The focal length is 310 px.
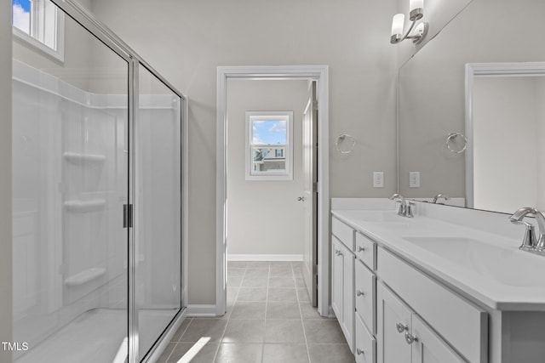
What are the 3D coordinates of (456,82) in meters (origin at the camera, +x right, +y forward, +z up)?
(0.99, 1.65, 0.53)

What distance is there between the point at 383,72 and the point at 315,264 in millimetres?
1675

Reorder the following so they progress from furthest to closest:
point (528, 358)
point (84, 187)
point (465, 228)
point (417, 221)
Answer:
point (417, 221) > point (465, 228) > point (84, 187) > point (528, 358)

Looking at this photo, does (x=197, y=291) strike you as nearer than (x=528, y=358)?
No

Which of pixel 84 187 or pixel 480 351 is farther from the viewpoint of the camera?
pixel 84 187

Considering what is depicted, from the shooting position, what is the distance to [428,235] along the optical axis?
1.33 m

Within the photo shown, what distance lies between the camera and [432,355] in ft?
2.93

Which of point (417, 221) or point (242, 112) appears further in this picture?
point (242, 112)

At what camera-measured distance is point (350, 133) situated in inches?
96.7

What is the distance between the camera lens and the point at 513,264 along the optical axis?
3.39 feet

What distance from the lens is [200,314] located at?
2445mm

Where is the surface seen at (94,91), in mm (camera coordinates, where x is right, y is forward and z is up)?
(-781, 1349, 397)

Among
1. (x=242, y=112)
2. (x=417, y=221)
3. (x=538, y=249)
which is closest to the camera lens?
(x=538, y=249)

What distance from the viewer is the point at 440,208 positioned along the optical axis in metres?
1.82

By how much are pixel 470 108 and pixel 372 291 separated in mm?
1028

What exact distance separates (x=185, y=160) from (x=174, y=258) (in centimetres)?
76

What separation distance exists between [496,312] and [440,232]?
34.5 inches

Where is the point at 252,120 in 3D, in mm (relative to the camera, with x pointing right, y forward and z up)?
(-272, 4164, 833)

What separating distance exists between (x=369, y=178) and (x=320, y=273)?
0.86 meters

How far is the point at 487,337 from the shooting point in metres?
0.67

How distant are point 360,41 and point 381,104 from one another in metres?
0.54

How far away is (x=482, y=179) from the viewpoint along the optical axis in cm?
144

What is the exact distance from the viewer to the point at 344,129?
8.06ft
